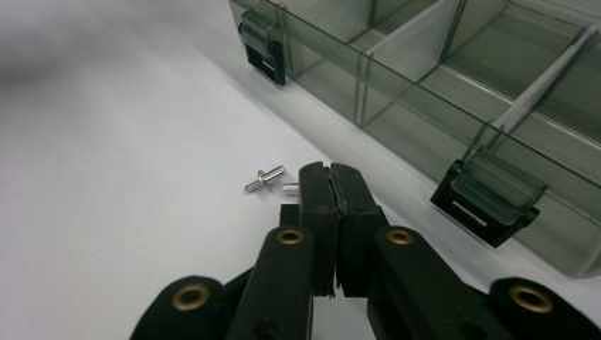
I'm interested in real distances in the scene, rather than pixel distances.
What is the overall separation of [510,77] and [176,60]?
0.587 ft

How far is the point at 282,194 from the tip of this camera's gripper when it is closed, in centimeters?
2.4

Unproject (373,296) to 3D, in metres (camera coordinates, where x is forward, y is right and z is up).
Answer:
(0.072, 0.018, -0.030)

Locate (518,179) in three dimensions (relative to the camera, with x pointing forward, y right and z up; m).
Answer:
(0.086, 0.061, -0.002)

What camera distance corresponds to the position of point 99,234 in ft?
0.416

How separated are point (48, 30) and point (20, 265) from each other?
175 mm

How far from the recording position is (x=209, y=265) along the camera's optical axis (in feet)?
0.381

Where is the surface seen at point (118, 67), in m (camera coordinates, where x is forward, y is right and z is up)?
(0.186, -0.110, 0.063)

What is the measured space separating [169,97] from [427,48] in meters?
0.134

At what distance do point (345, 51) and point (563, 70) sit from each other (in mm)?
88

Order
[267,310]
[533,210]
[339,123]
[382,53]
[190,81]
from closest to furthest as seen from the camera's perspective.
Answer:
[267,310]
[533,210]
[382,53]
[339,123]
[190,81]

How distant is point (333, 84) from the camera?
13.5 cm

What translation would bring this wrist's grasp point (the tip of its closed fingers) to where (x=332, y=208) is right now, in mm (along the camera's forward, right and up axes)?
(-37, -1, -1)

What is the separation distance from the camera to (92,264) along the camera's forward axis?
0.120 metres

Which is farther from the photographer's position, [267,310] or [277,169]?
[277,169]

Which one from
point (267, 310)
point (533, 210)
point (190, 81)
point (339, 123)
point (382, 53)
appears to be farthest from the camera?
point (190, 81)

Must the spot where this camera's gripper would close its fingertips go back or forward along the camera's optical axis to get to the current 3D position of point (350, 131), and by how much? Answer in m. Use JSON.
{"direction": "forward", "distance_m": 0.033}

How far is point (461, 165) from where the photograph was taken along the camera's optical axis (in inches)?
3.83

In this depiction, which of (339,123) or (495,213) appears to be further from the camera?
(339,123)

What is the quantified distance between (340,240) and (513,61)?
0.405 feet

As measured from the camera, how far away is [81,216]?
0.132m

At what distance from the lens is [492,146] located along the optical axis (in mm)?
90

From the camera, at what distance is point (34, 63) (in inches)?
7.65

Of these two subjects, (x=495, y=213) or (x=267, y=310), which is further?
(x=495, y=213)

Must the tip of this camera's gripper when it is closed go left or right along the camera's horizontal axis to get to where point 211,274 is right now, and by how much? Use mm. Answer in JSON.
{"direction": "left", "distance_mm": 41}

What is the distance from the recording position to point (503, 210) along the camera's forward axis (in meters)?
0.091

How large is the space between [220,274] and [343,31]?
140 millimetres
